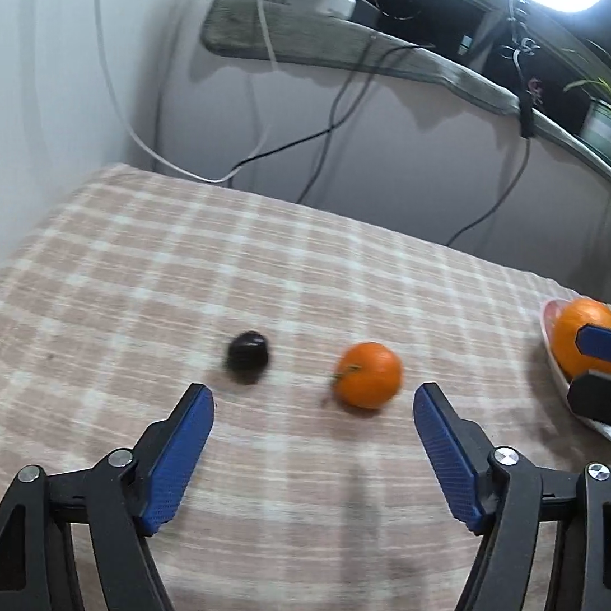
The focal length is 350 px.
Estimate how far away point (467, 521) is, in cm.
6.2
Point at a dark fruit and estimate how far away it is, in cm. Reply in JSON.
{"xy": [248, 356], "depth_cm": 17.6}
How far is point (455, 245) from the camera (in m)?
0.549
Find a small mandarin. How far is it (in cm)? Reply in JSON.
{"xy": [368, 374], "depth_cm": 17.5}
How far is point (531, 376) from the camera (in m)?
0.253
